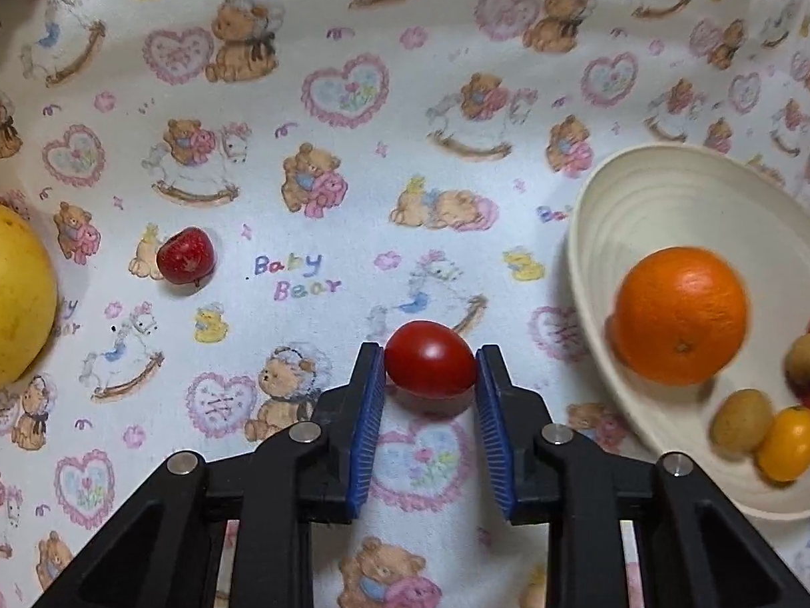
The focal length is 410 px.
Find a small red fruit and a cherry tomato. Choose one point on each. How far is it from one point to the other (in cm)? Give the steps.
Small red fruit: pixel (184, 256), depth ≈ 14.5 cm
Cherry tomato: pixel (431, 360), depth ≈ 11.6 cm
Offset in the image plane ≈ 10.3 cm
Depth offset = 14.5 - 11.6 = 2.9 cm
Distance = √(offset in the image plane² + depth offset²) = √(10.3² + 2.9²) = 10.7 cm
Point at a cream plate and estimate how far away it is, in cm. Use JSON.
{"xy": [640, 204], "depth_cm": 18.4}
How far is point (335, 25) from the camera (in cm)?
13.5
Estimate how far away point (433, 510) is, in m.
0.108
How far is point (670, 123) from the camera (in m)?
0.213
